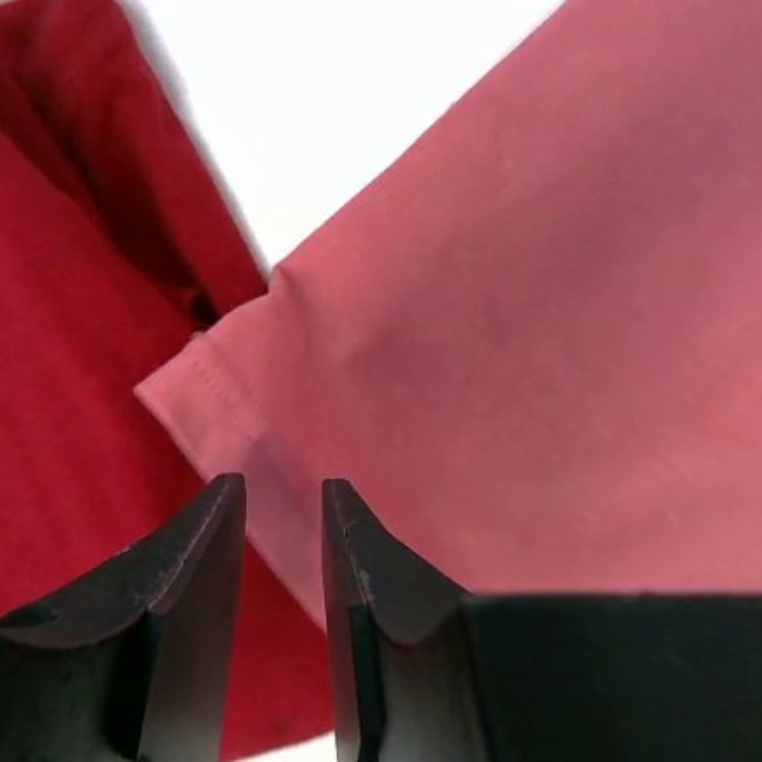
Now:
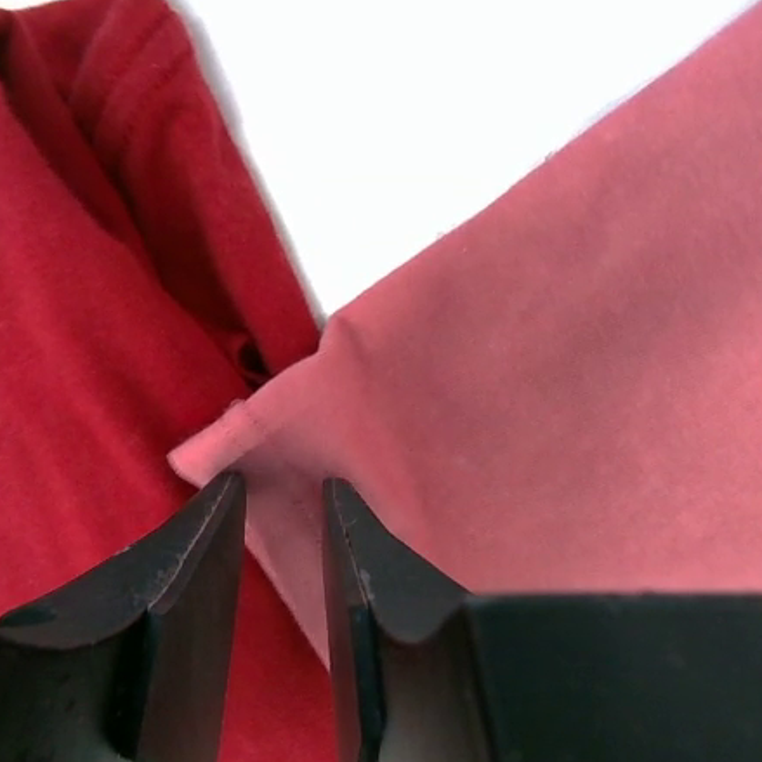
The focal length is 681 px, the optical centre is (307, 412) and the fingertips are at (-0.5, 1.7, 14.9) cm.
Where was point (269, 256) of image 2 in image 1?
[214, 213]
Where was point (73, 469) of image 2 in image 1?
[48, 417]
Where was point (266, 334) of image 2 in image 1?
[214, 284]
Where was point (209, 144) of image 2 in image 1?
[152, 115]
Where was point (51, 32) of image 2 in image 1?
[3, 22]
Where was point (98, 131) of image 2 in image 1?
[51, 108]
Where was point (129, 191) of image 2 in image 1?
[82, 159]
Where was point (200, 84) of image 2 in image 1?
[141, 61]
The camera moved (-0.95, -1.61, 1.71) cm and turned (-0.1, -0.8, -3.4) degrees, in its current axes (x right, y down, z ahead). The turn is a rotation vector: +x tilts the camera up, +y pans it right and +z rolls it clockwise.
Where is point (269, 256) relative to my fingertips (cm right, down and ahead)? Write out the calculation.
Same point in image 1: (214, 213)
Lens distortion: small
With the camera's turn undone = (214, 213) rotated by (0.1, 0.8, 3.4) degrees = (236, 207)
Disparity in y = 207 - 256 = -49 px
Pixels from centre = 207 - 412 = -205 px
Depth = (focal length * move down - pixels from centre * move ahead) / disparity = (681 * (-1.61) - (-205) * 1.71) / (-49) = (-1096.41 - (-350.55)) / (-49) = -745.86 / (-49) = 15.2 cm
Right of the camera = (x - centre x) * depth / focal length = (269 - 307) * 15.2 / 681 = -0.8 cm
Down from the camera = (y - centre y) * depth / focal length = (256 - 412) * 15.2 / 681 = -3.5 cm
From the fingertips = (right, down, depth) - fingertips = (-0.8, -3.5, 15.2) - (-0.5, 1.7, 14.9) = (-0.3, -5.2, 0.3) cm
Between the fingers? no
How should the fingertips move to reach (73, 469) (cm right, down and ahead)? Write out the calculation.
Same point in image 1: (48, 417)
Lens distortion: small
With the camera's turn undone = (48, 417) rotated by (0.1, 0.8, 3.4) degrees = (59, 401)
Disparity in y = 401 - 469 = -68 px
Pixels from centre = 401 - 412 = -11 px
Depth = (focal length * move down - pixels from centre * move ahead) / disparity = (681 * (-1.61) - (-11) * 1.71) / (-68) = (-1096.41 - (-18.81)) / (-68) = -1077.6 / (-68) = 15.8 cm
Right of the camera = (x - centre x) * depth / focal length = (73 - 307) * 15.8 / 681 = -5.4 cm
Down from the camera = (y - centre y) * depth / focal length = (469 - 412) * 15.8 / 681 = 1.3 cm
From the fingertips = (right, down, depth) - fingertips = (-5.4, 1.3, 15.8) - (-0.5, 1.7, 14.9) = (-4.9, -0.4, 0.9) cm
Between the fingers? maybe
